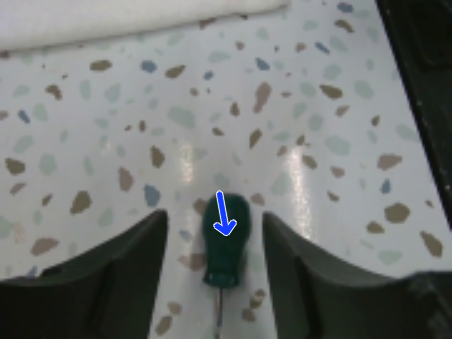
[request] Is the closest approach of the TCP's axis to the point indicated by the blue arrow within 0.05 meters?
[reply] Yes
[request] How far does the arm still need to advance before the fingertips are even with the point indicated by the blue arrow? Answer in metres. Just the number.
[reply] 0.008
